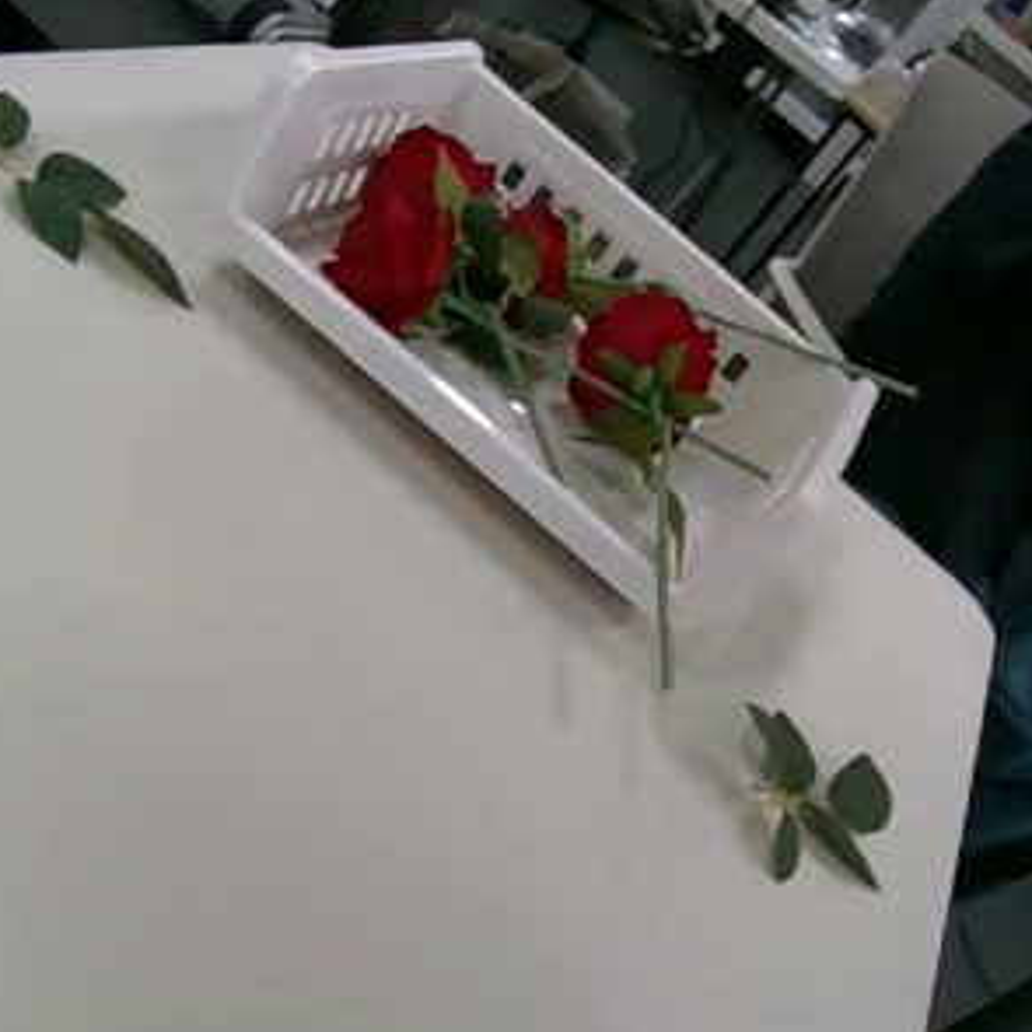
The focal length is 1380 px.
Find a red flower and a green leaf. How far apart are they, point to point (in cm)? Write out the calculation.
Red flower: at (645, 330), depth ≈ 83.1 cm
Green leaf: at (862, 795), depth ≈ 75.6 cm
Gap across the image ≈ 29.3 cm
Depth gap = 83.1 - 75.6 = 7.5 cm
Straight-line distance = √(gap across the image² + depth gap²) = √(29.3² + 7.5²) = 30.2 cm
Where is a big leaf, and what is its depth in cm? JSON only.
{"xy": [785, 757], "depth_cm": 73.4}
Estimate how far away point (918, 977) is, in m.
0.684
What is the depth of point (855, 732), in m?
0.823
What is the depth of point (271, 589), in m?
0.605
